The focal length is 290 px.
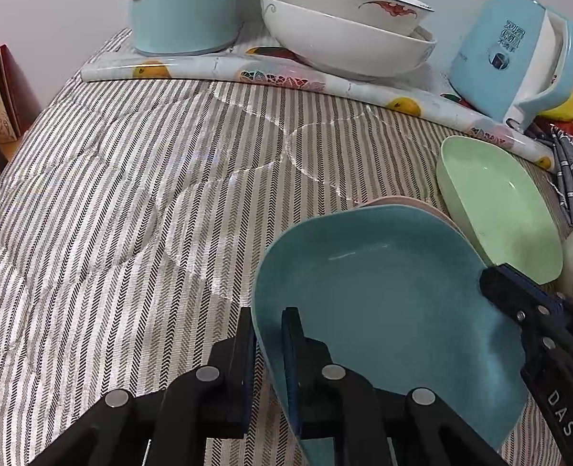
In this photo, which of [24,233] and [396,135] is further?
[396,135]

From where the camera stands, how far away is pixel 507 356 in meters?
0.12

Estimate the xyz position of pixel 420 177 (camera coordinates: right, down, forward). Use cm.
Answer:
(11.2, -4.7, 22.4)

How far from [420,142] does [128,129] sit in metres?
0.26

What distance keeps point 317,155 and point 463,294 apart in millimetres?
140

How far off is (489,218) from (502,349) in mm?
137

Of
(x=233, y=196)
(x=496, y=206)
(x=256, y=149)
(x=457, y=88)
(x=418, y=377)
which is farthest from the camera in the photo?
(x=457, y=88)

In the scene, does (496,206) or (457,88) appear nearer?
(496,206)

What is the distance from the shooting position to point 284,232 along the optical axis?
13.2cm

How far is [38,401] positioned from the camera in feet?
0.32

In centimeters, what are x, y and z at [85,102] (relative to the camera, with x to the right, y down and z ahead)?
(-19.0, -12.9, 21.4)

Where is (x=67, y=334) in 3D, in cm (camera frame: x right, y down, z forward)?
(-12.2, 5.7, 12.4)

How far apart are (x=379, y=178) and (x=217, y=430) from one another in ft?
0.65

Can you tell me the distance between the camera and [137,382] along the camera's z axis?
12.1 centimetres

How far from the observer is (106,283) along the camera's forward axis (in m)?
0.14

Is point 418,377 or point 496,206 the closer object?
point 418,377

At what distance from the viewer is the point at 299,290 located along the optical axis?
14.1 cm

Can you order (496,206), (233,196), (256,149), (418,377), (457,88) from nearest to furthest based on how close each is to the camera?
(418,377) → (233,196) → (256,149) → (496,206) → (457,88)

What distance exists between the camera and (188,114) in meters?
0.22

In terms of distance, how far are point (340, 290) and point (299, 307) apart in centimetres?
2.4

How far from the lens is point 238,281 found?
15.8 centimetres

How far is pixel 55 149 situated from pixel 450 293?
31.0cm

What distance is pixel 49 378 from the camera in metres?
0.11
